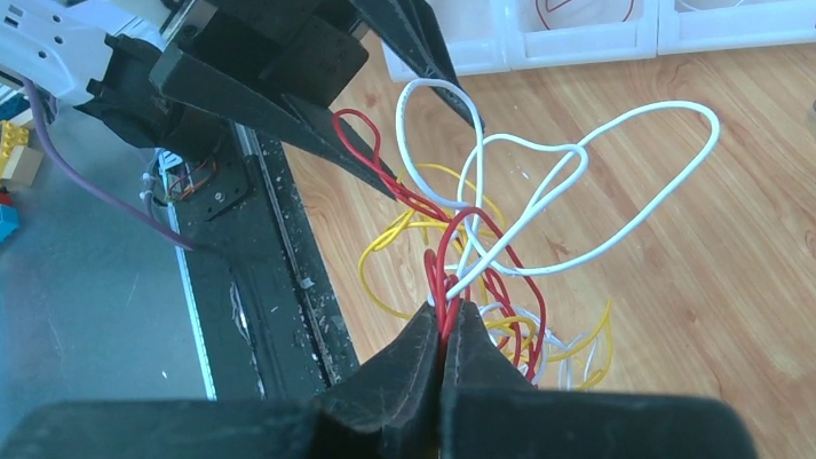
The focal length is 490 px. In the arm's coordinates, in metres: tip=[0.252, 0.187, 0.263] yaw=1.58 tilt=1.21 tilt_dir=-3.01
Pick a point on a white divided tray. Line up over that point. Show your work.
White divided tray: at (516, 25)
Spot straight below the gripper: (562, 373)
Offset right in the image ≈ -0.010 m
Offset up in the image ≈ 0.279 m
Image right, in the arm's axes = (cos(yaw), sin(yaw)) = (cos(1.58), sin(1.58)) = (-0.009, 1.000)
Image up, in the arm's axes = (-sin(yaw), cos(yaw)) = (-1.000, -0.009)
Move = offset right · image right + offset up · image up = -0.010 · (-0.009, 1.000) + 0.279 · (-1.000, -0.009) = (-0.279, -0.013) m
New position = tip + move = (0.252, 0.187) + (-0.279, -0.013) = (-0.027, 0.174) m
Distance to move = √((-0.279)² + (-0.013)²) = 0.279 m
Lined up already (within 0.02 m)? 0.279 ≥ 0.02, so no
